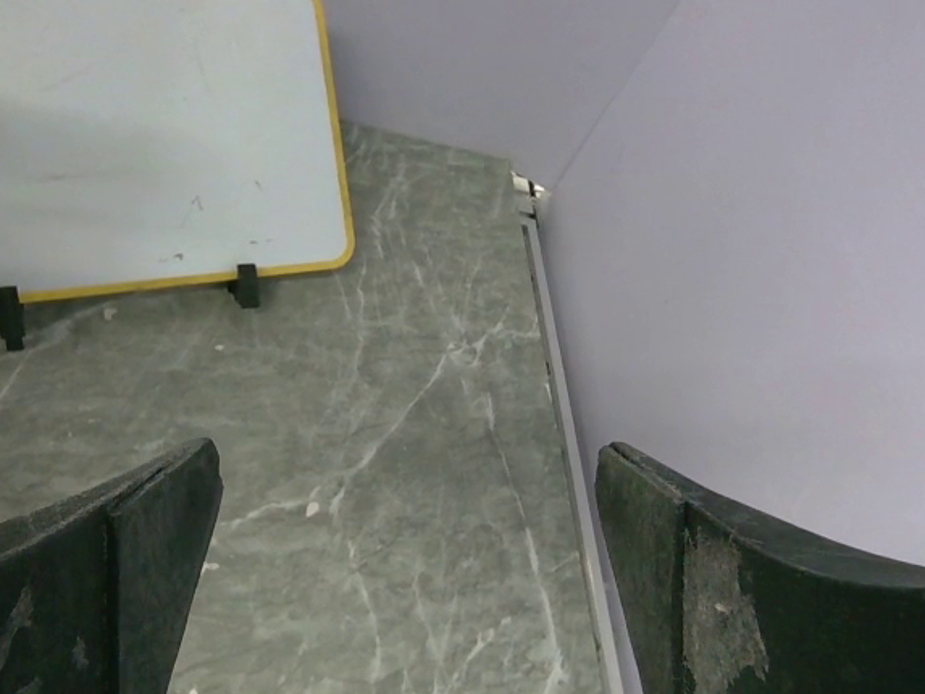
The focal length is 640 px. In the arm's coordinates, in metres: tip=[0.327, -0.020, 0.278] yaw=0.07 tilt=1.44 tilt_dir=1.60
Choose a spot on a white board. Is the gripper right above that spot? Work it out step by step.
White board: at (105, 142)
Spot straight below the gripper: (283, 634)
Error right in the picture ≈ -0.158 m
Error up in the picture ≈ 0.276 m
Picture right, in the arm's axes = (cos(yaw), sin(yaw)) = (cos(0.07), sin(0.07)) = (0.998, 0.070)
Picture up, in the arm's axes = (-sin(yaw), cos(yaw)) = (-0.070, 0.998)
Move = error right × picture right + error up × picture up = -0.158 × (0.998, 0.070) + 0.276 × (-0.070, 0.998) = (-0.177, 0.264) m
Target = tip + move = (0.327, -0.020) + (-0.177, 0.264) = (0.150, 0.244) m
Distance to move = √((-0.177)² + 0.264²) = 0.318 m
Lined up (within 0.02 m)? 0.318 ≥ 0.02, so no
